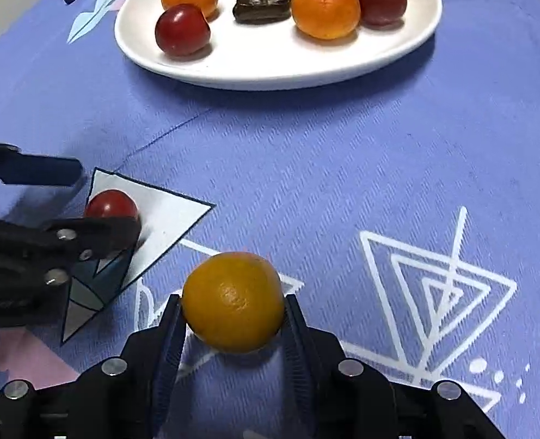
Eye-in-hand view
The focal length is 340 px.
From the camera's point of view, is the spot at (183, 2) or the spot at (67, 183) farther away? Return JSON. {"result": "spot at (183, 2)"}
From the camera's point of view, is the spot at (249, 433) or the spot at (270, 174) farther away? Return JSON. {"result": "spot at (270, 174)"}
From the camera's point of view, is the spot at (117, 181) or the spot at (154, 399) farther away? Return JSON. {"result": "spot at (117, 181)"}
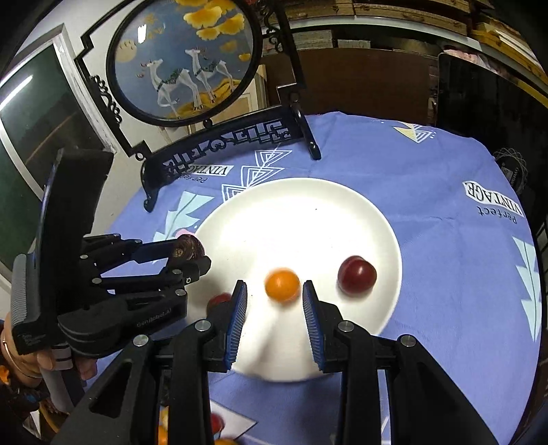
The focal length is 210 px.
From the camera's point of view, is the spot at (245, 224) or the spot at (229, 285) farther away? Return JSON. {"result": "spot at (245, 224)"}
From the camera's point of view, is the spot at (139, 199) or the spot at (352, 346) farther away? Return JSON. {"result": "spot at (139, 199)"}
From the camera's point of view, is the spot at (330, 242) or the spot at (116, 231) farther away? Return JSON. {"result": "spot at (116, 231)"}
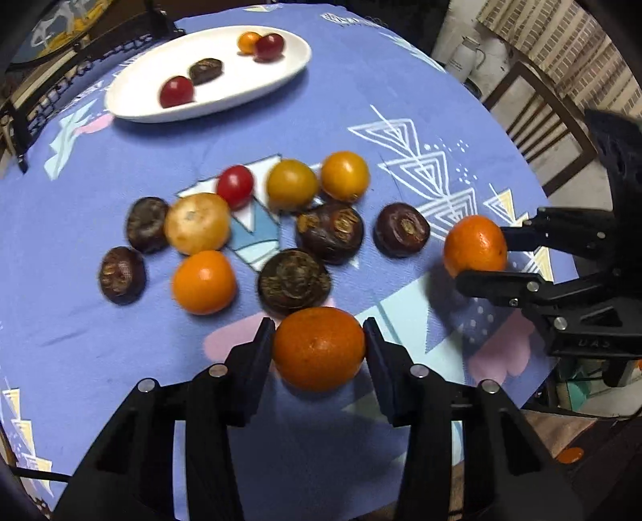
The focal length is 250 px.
From the camera's point of view, is the spot at (332, 137) or the spot at (472, 237) farther away? Return JSON. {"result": "spot at (332, 137)"}
From the camera's point of view, is the spot at (392, 416) or the spot at (222, 346) farther away? Return JSON. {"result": "spot at (222, 346)"}
From the camera's point of view, is the spot at (511, 281) or the spot at (316, 117) farther away? Return JSON. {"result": "spot at (316, 117)"}
